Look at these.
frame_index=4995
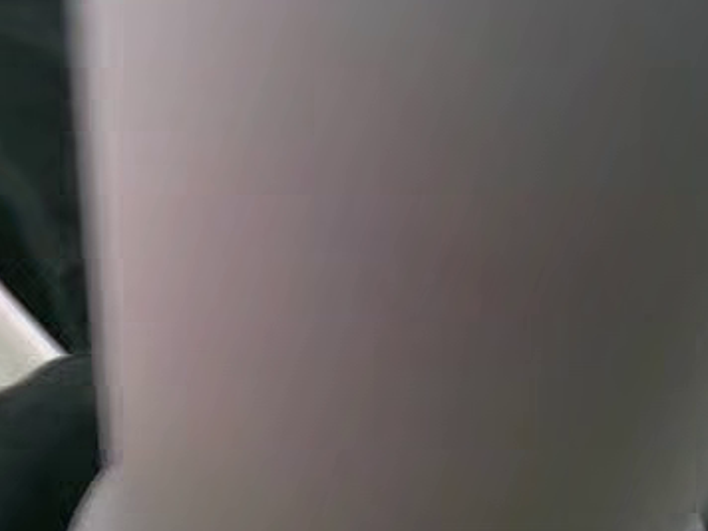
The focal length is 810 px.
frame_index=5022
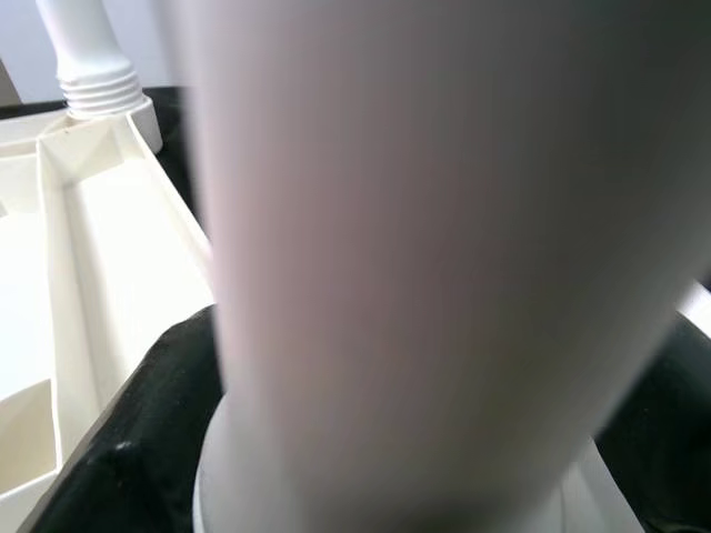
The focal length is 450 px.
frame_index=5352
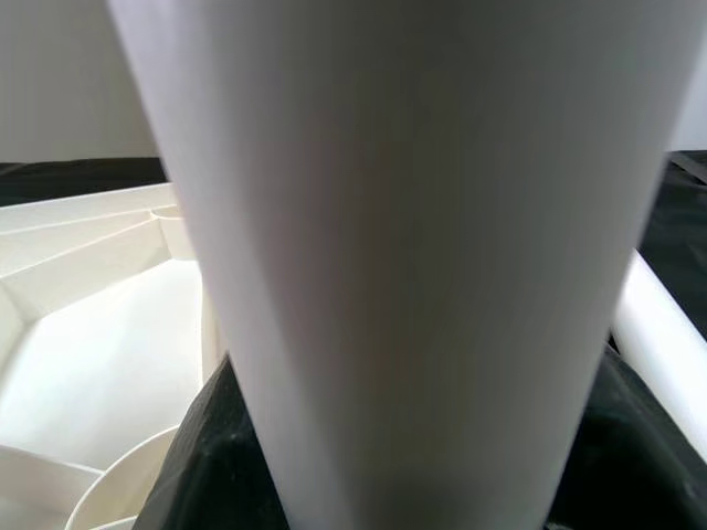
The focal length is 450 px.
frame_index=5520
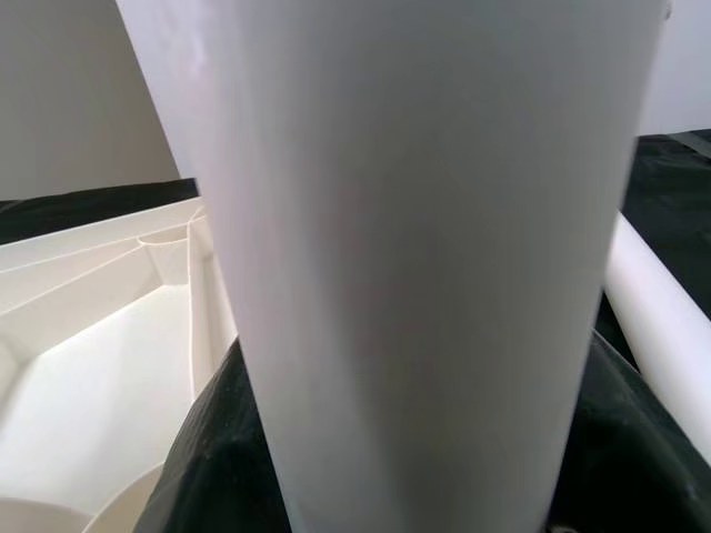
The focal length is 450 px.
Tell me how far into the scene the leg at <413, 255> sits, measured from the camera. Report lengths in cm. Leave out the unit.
4.6

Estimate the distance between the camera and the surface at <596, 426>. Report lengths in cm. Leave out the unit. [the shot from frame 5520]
6.0

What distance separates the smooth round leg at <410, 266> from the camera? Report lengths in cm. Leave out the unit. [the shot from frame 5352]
4.7

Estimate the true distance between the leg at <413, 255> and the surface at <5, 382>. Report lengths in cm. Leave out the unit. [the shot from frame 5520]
29.0

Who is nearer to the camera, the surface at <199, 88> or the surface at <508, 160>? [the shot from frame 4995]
surface at <508, 160>

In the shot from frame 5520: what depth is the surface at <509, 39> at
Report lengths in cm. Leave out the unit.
3.9

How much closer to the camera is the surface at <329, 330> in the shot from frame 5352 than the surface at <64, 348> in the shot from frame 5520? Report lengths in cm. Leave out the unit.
22.1

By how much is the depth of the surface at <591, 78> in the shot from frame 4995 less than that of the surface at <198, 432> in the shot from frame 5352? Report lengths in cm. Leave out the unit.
2.0

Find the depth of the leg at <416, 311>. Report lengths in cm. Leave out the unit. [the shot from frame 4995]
4.5

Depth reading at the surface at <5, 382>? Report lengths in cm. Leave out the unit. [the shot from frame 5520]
24.6

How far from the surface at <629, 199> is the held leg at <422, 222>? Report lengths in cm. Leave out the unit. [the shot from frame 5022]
2.1

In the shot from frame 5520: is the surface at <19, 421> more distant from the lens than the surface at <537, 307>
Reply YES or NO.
YES

